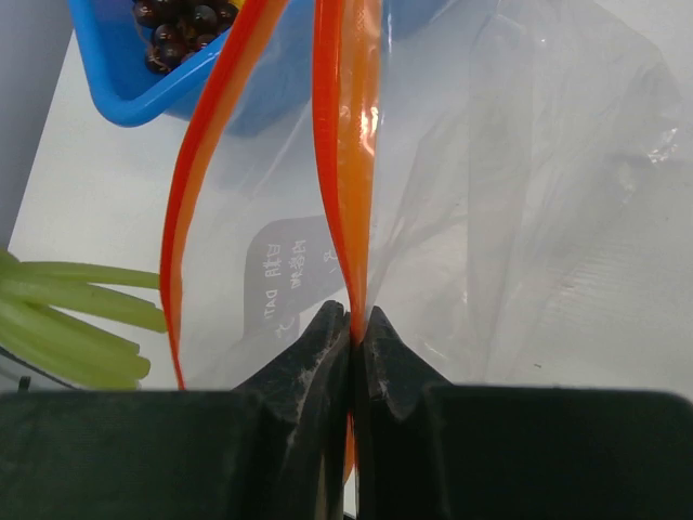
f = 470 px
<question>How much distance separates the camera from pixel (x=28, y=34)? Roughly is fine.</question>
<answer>21 inches</answer>
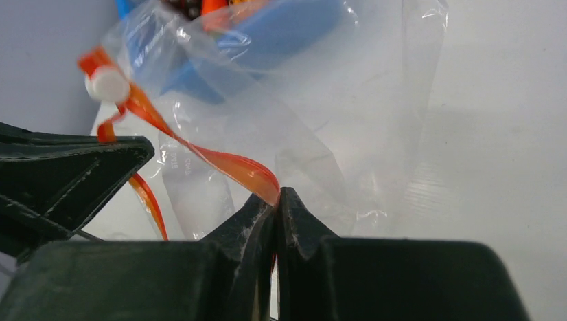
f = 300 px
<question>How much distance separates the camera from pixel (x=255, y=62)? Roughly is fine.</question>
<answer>18 inches</answer>
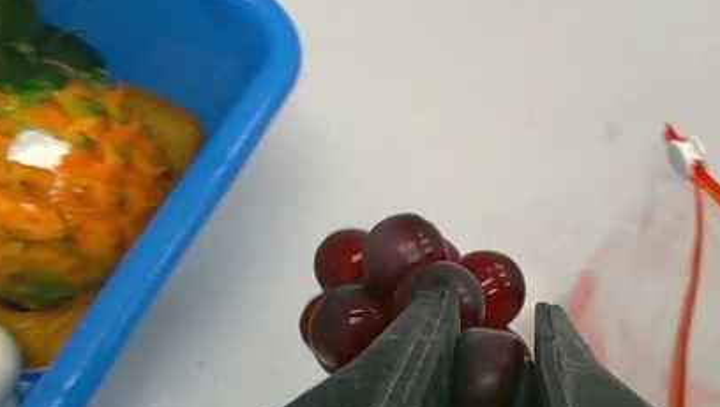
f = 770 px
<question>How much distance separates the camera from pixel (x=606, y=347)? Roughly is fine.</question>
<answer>20 inches</answer>
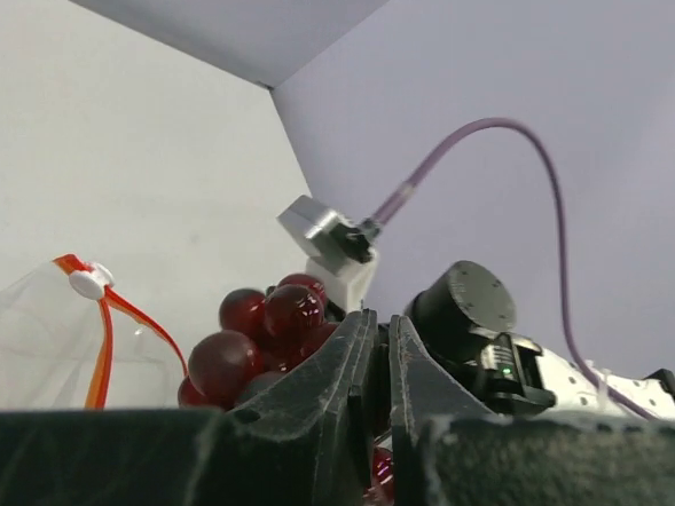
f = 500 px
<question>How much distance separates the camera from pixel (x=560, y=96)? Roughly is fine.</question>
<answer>31 inches</answer>
